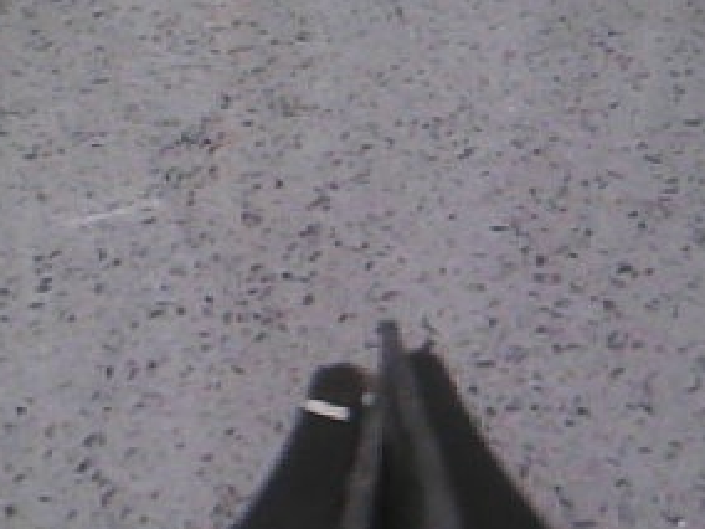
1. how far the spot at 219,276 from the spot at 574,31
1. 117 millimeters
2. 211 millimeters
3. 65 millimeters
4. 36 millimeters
1
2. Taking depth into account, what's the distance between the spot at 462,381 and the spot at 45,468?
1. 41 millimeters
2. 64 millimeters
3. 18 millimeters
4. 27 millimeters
2
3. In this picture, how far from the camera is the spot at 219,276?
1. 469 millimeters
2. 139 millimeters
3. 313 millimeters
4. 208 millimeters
4
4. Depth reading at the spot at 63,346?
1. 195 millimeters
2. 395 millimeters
1
